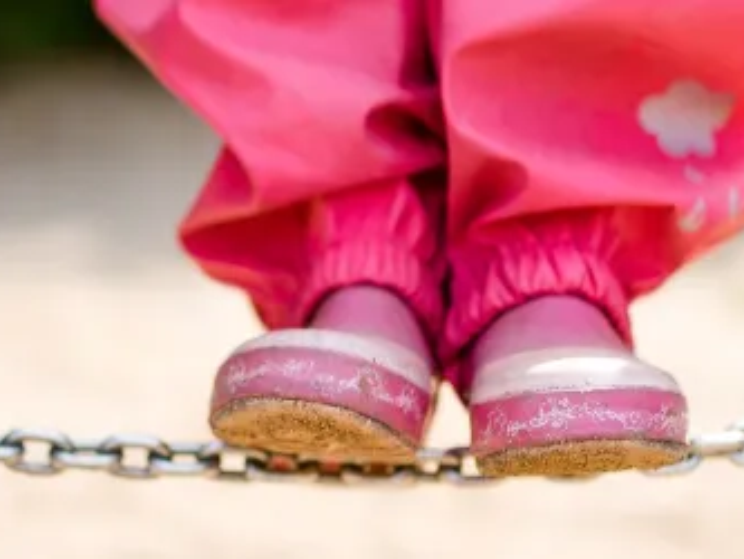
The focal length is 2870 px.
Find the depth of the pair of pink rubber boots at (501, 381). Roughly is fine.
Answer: 41 in
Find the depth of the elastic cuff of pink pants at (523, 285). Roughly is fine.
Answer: 44 in
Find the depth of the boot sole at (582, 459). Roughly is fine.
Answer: 40 in
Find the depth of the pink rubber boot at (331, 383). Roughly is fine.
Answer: 40 in
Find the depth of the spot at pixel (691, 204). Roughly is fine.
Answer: 44 in
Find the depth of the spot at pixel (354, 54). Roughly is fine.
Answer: 44 in
